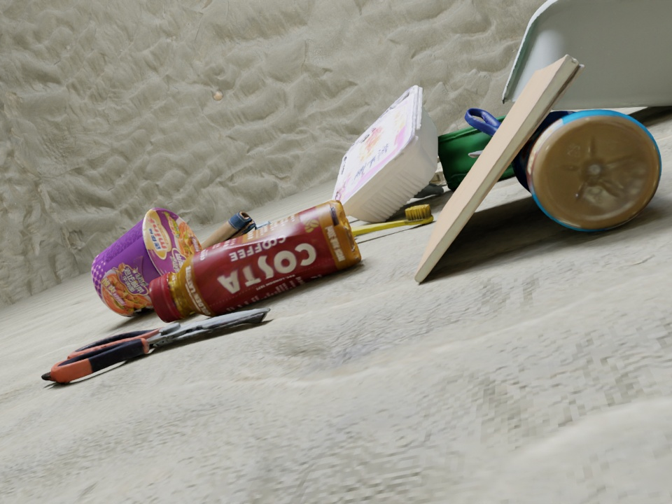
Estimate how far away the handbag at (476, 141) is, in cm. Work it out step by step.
Opposite edges: (445, 179), (512, 162)
Real span parallel to the image plane ≈ 8.2 cm
Apparent span = √((512 − 445)² + (179 − 162)²) = 69 px
Focal length ≈ 640 px
Depth = focal length × real span ÷ apparent span = 640 × 8.2 ÷ 69 = 76.1 cm
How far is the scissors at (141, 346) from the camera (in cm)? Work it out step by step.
Opposite edges: (43, 378), (266, 308)
Real span parallel to the image plane ≈ 17.9 cm
Apparent span = √((266 − 43)² + (378 − 308)²) = 234 px
Depth = focal length × real span ÷ apparent span = 640 × 17.9 ÷ 234 = 49.0 cm
